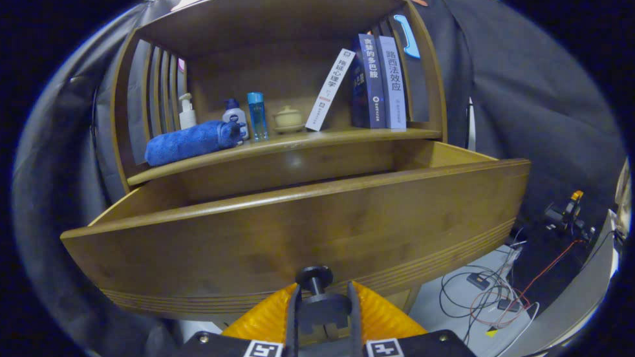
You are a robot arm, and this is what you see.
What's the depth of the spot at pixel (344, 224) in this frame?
14 centimetres.
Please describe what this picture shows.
The picture shows a gripper with orange-yellow parts at an open wooden drawer, beneath a shelf holding a rolled blue towel, bottles, a small lidded pot and several books.
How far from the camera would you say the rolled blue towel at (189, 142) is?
30 centimetres.
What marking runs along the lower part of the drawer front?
Several parallel horizontal grooves run along the lower part of the drawer front.
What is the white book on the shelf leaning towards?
The white book is leaning towards the other upright books on its right.
